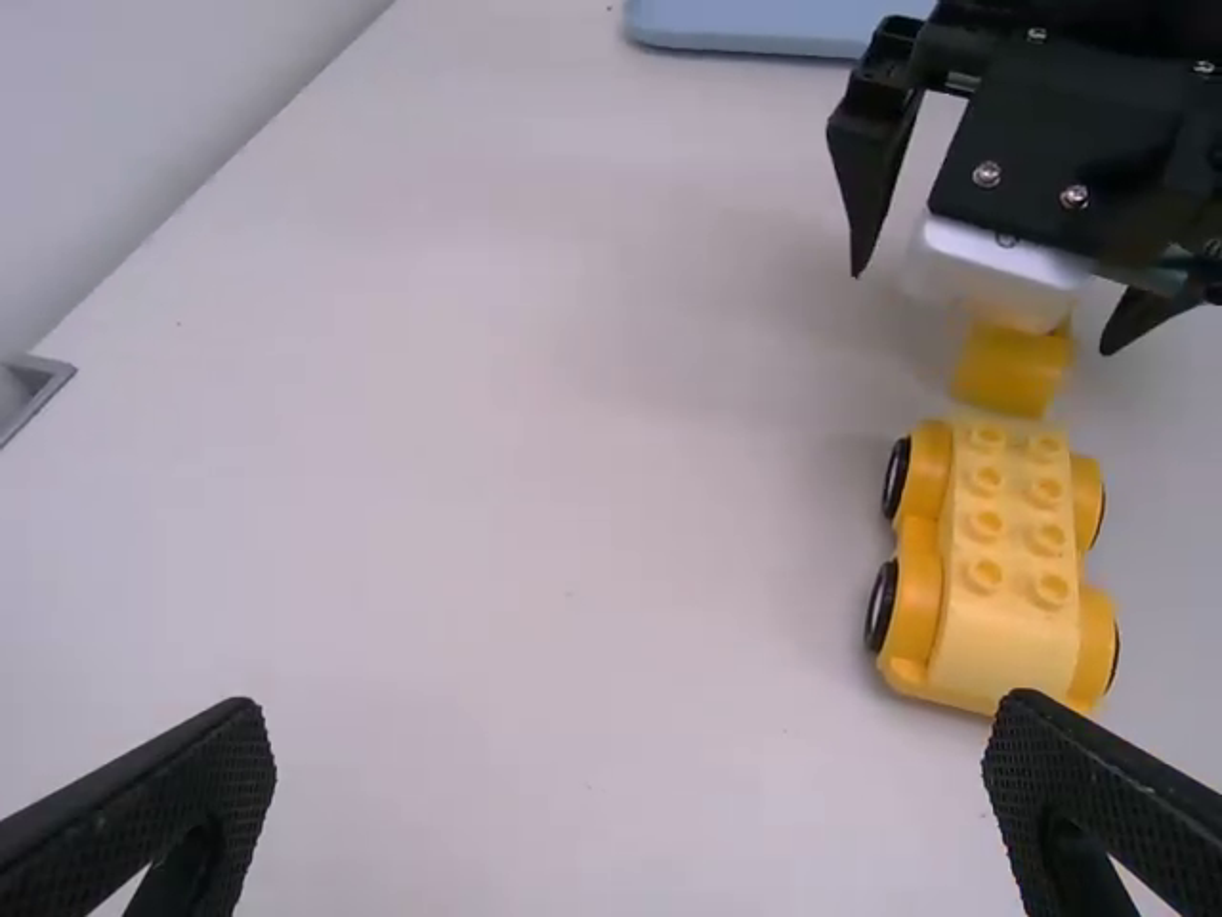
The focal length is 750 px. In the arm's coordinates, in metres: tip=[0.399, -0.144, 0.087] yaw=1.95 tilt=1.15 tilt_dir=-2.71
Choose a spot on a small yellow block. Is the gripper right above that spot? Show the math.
Small yellow block: pixel (1012, 369)
Spot straight below the gripper: (686, 903)
Gap right in the image ≈ 0.127 m
Gap up in the image ≈ 0.162 m
Image right, in the arm's axes = (cos(yaw), sin(yaw)) = (cos(1.95), sin(1.95)) = (-0.370, 0.929)
Image up, in the arm's axes = (-sin(yaw), cos(yaw)) = (-0.929, -0.370)
Move = gap right * image right + gap up * image up = 0.127 * (-0.370, 0.929) + 0.162 * (-0.929, -0.370) = (-0.197, 0.058) m
New position = tip + move = (0.399, -0.144) + (-0.197, 0.058) = (0.202, -0.086) m
Length of the move = sqrt((-0.197)^2 + 0.058^2) = 0.205 m
Lined up (within 0.02 m)? 0.205 >= 0.02, so no
